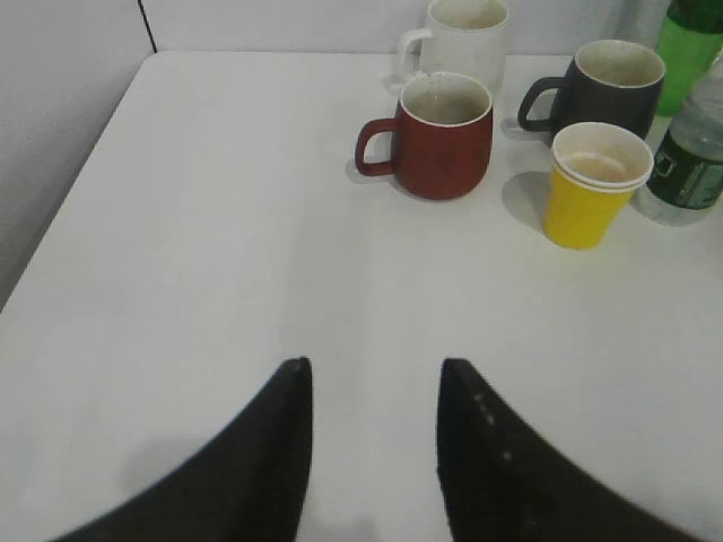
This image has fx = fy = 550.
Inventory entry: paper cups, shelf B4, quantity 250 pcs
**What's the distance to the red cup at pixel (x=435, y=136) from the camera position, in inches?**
I'd estimate 17.5 in.

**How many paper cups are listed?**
The entry lists 250 pcs of paper cups.

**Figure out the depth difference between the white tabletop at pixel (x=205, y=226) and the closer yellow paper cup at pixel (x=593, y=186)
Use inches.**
3.1 in behind.

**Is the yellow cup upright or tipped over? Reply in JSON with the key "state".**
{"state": "upright"}

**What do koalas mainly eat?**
Koalas mainly eat eucalyptus leaves.

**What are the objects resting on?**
They are resting on a plain white tabletop.

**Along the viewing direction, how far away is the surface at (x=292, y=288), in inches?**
17.0 in from the camera.

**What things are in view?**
Three mugs, a yellow cup, green bottle-like items, gripper fingers

